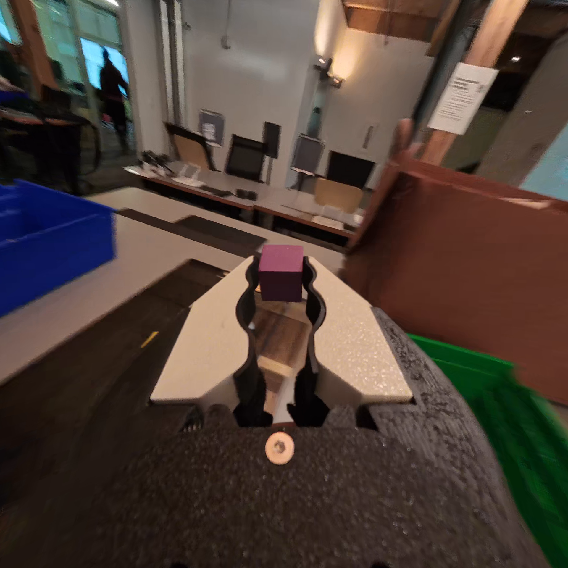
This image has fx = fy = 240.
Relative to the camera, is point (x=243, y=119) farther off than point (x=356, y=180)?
Yes.
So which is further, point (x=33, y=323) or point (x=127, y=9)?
In terms of distance to the camera, between point (x=33, y=323) and point (x=127, y=9) the larger belongs to point (x=127, y=9).
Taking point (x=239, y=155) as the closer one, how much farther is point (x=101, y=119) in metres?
Measured from the camera, point (x=101, y=119) sits behind point (x=239, y=155) by 1.90 m.
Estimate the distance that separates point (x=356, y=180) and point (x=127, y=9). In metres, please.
A straight line from point (x=356, y=180) to point (x=127, y=9) would be 4.71 m long.
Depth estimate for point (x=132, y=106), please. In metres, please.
Seen from the camera, point (x=132, y=106) lies at a depth of 4.15 m.
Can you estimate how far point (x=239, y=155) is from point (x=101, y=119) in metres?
Going straight from point (x=101, y=119) to point (x=239, y=155) covers 3.99 m.
